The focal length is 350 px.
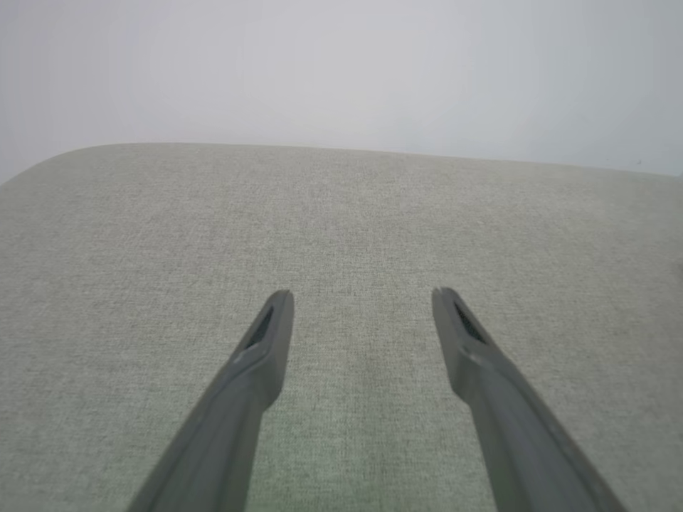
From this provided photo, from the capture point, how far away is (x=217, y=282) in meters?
0.226

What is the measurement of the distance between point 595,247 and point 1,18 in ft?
2.514

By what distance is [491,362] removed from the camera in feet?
0.230

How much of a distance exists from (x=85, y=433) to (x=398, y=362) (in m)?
0.148

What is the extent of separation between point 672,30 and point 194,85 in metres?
0.739

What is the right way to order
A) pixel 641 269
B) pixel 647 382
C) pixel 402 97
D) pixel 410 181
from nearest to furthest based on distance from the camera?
1. pixel 647 382
2. pixel 641 269
3. pixel 410 181
4. pixel 402 97

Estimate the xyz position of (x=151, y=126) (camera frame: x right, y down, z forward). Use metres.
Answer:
(-0.305, -0.209, 0.565)

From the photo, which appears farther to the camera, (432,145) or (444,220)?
(432,145)

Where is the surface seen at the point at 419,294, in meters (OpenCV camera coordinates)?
(0.049, 0.024, 0.216)

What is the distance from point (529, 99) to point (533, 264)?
0.431m

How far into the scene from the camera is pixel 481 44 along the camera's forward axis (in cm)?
48.6

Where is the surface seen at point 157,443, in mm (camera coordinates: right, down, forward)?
(-80, 81, 156)

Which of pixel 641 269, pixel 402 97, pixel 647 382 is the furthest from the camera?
pixel 402 97

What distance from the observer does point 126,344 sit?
0.633 feet

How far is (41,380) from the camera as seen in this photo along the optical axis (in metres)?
0.179

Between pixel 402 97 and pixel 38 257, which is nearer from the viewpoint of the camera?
pixel 38 257

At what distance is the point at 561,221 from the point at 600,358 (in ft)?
0.456

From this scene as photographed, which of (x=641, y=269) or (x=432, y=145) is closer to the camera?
(x=641, y=269)

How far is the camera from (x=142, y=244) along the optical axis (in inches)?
10.13

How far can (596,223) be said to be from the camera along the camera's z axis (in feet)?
0.923

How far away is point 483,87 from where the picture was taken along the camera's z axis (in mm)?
524

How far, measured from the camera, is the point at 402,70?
0.510 meters

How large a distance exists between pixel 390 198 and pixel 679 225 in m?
0.267
